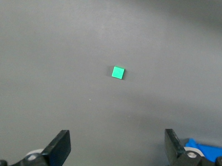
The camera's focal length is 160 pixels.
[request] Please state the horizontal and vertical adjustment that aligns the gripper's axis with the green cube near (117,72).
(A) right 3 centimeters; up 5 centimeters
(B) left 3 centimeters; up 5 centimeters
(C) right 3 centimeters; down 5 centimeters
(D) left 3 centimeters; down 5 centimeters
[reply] B
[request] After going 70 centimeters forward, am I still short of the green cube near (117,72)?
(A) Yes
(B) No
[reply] B
